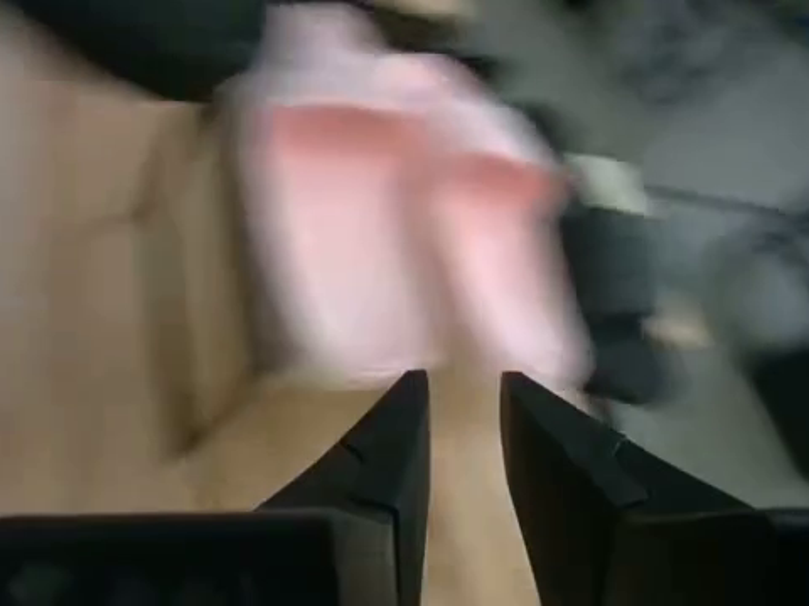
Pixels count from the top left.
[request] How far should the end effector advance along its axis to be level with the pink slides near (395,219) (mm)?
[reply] approximately 219 millimeters
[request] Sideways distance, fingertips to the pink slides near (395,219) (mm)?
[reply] left 28 millimeters
